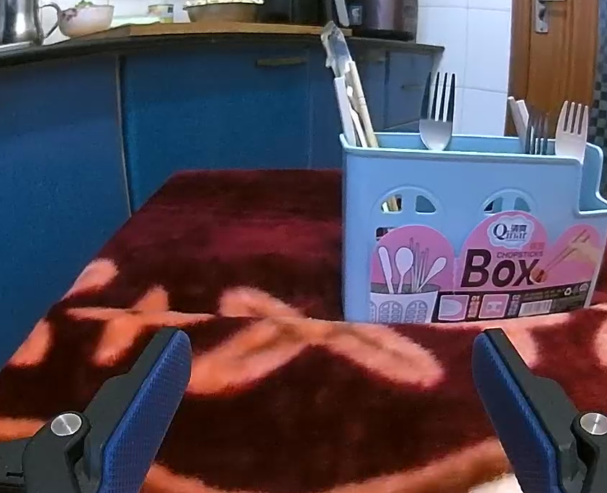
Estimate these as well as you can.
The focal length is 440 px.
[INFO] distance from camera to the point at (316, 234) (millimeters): 389
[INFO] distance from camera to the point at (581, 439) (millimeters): 64
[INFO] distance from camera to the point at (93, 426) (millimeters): 78
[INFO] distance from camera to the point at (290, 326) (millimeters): 264
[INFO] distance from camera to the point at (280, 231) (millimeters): 397
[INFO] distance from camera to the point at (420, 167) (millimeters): 235
